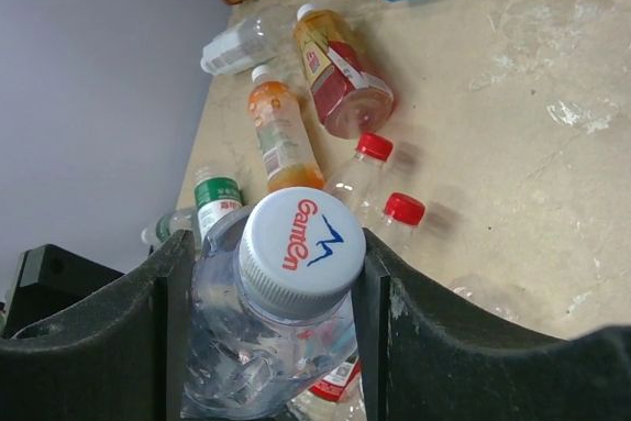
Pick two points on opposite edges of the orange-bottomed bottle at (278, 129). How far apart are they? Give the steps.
Actual size ~ 5.4 cm
Endpoints: (258, 135), (302, 123)
Apparent size = sqrt((302 - 258)**2 + (135 - 123)**2) = 46 px
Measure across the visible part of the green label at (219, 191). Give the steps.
Actual size ~ 6.3 cm
Endpoints: (194, 194), (239, 189)
Apparent size = sqrt((239 - 194)**2 + (194 - 189)**2) = 45 px
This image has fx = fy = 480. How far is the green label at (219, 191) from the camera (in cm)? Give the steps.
Distance = focal length * actual size / apparent size = 480 * 6.3 / 45 = 67.2 cm
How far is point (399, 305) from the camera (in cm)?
8.8
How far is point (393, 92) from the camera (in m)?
0.48
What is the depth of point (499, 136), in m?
0.38
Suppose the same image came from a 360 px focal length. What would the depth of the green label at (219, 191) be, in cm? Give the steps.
Distance = focal length * actual size / apparent size = 360 * 6.3 / 45 = 50.4 cm
